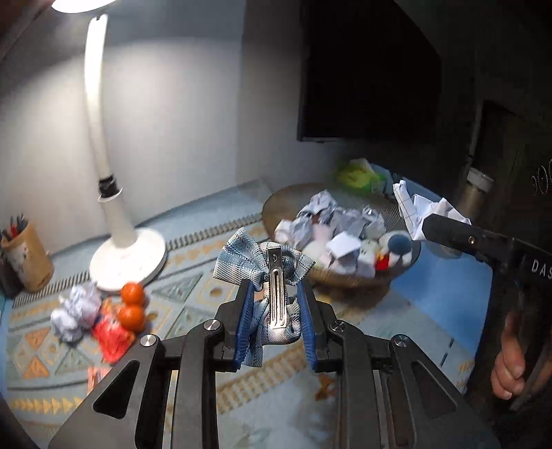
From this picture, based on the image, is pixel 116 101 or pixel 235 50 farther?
pixel 235 50

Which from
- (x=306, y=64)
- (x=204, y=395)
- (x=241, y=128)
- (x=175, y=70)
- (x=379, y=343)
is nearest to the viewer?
(x=204, y=395)

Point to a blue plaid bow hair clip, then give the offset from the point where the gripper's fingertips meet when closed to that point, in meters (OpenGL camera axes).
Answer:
(266, 266), offset (-0.004, 0.013, 0.002)

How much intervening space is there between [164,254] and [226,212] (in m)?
0.177

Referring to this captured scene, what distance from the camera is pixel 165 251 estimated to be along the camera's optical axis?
328 mm

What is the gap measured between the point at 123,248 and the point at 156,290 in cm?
11.8

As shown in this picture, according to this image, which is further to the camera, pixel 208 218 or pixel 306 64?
pixel 208 218

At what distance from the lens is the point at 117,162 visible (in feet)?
0.993

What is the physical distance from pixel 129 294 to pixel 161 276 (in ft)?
0.235

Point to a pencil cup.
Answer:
(26, 256)

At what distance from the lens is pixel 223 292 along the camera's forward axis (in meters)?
0.286

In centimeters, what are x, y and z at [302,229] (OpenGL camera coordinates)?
(4.1, 0.2, -30.5)

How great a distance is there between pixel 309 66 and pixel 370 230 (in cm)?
32.7

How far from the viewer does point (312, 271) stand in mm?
250

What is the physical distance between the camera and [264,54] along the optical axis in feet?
1.120

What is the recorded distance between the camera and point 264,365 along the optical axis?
0.666ft

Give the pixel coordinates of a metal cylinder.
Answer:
(474, 193)

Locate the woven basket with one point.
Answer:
(345, 278)

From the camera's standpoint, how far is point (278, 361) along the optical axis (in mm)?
208

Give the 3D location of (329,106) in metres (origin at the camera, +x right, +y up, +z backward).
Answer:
(0.118, 0.259, -0.380)

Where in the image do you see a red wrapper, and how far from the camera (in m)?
(112, 337), 0.177 m

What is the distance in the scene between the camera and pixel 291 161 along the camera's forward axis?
1.781 ft

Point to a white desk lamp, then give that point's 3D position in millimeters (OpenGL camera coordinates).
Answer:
(128, 256), at (-250, -44, -301)
